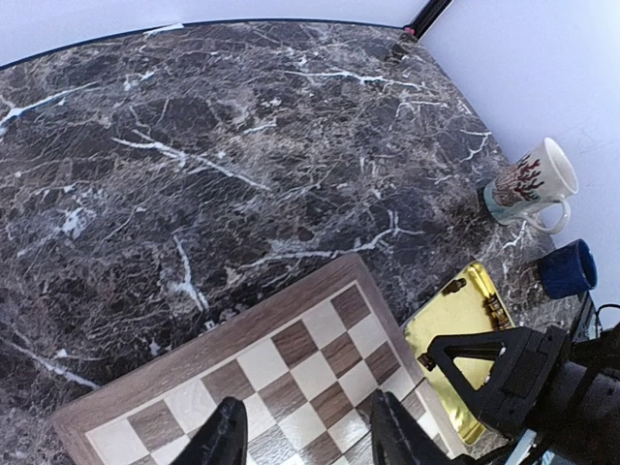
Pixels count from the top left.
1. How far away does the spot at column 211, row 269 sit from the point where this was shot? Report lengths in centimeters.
It's 27.9 cm away.
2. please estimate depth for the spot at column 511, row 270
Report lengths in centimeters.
Estimated at 44.1 cm.
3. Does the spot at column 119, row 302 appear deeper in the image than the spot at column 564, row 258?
no
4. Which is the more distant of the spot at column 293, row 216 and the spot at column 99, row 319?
The spot at column 293, row 216.
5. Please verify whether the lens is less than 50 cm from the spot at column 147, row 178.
yes
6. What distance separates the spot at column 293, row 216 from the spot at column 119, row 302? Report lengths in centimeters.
approx 18.2 cm
